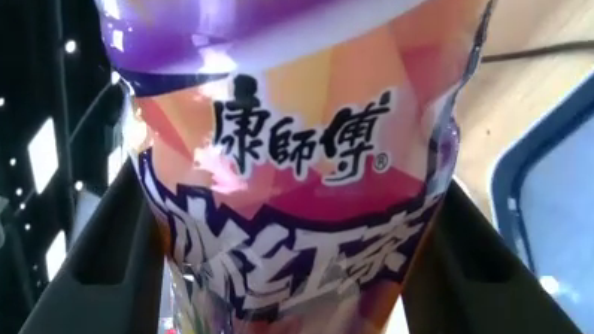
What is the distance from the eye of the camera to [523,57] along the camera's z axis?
0.356 m

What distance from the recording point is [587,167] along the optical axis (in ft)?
0.518

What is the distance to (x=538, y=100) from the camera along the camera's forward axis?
323 mm

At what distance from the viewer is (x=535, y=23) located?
355 millimetres

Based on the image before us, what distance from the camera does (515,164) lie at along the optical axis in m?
0.189

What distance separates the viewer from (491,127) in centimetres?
37.1
